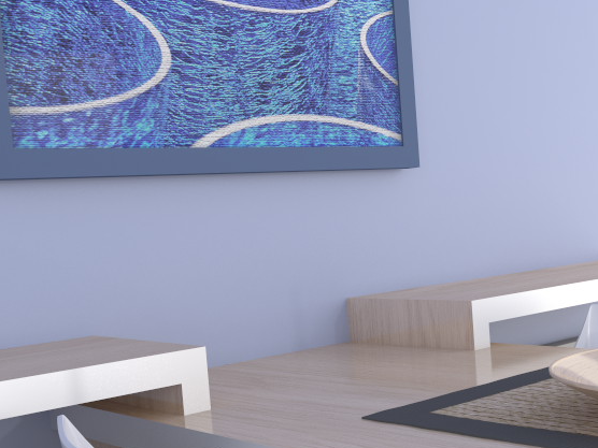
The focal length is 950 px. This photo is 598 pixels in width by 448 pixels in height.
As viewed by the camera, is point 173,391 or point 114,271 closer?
point 173,391

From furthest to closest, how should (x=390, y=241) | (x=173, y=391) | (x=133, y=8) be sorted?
(x=390, y=241), (x=133, y=8), (x=173, y=391)

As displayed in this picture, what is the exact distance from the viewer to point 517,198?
3141 millimetres

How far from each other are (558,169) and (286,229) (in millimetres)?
1220

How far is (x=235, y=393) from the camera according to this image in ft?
6.45

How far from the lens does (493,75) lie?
308cm

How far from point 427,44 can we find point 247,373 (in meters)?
1.23

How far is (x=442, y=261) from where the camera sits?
2901mm

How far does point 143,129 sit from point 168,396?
672 mm

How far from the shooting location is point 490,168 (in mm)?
3060

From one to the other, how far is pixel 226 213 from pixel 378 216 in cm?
52

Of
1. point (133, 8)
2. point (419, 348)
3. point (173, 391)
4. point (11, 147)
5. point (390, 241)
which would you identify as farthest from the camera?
point (390, 241)

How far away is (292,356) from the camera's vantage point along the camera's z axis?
2.45m

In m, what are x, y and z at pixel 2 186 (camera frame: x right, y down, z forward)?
(-0.62, -0.08, 2.07)

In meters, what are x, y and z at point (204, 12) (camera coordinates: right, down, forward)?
(-0.22, -0.50, 2.32)

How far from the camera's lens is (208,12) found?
2328 mm

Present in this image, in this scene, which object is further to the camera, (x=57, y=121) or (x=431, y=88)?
(x=431, y=88)

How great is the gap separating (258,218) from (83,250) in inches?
19.4

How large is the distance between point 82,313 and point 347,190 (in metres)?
0.86

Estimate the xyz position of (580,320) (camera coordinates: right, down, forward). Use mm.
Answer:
(1003, 344, 3335)

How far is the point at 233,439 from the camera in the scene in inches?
61.0

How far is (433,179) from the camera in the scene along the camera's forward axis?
289cm

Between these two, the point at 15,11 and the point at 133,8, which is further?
the point at 133,8
